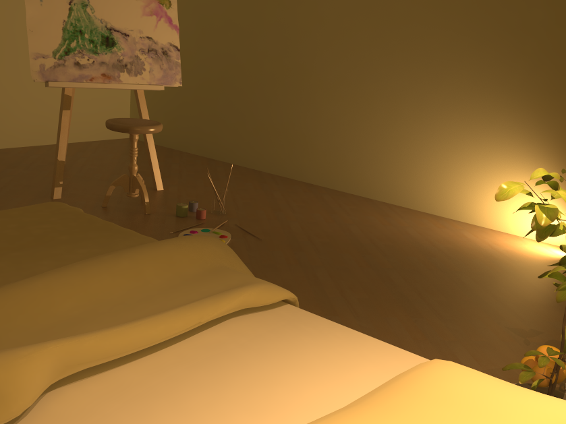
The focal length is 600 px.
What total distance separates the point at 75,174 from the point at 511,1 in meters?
3.29

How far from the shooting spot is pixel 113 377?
1267 millimetres

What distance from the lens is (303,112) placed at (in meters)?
4.94

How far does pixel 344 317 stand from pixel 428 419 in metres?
1.62

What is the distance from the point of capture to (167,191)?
432 cm

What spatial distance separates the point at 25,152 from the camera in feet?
16.8

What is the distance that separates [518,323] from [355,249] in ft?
3.43

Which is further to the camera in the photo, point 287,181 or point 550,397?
point 287,181

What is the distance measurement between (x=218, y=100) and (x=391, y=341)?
3.57 m

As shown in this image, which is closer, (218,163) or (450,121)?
(450,121)

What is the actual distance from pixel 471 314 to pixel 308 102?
8.63ft

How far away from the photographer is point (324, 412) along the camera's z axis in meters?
1.22

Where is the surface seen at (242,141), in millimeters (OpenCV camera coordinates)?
(-364, -630, 5373)

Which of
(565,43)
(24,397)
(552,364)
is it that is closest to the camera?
(24,397)

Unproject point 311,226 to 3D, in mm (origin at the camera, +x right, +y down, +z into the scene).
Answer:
(181, 91, 3829)

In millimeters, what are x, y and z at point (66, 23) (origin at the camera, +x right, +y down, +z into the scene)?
(-1365, -1186, 3755)

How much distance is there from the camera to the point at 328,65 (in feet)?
15.5

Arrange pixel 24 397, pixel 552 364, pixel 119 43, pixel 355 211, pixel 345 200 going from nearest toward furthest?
pixel 24 397 < pixel 552 364 < pixel 119 43 < pixel 355 211 < pixel 345 200

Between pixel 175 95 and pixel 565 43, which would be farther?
pixel 175 95

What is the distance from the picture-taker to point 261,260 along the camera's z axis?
314 centimetres

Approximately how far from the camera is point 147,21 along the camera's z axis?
4.10 meters

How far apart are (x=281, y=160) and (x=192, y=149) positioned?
1.06m

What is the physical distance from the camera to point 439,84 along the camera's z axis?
4.24m
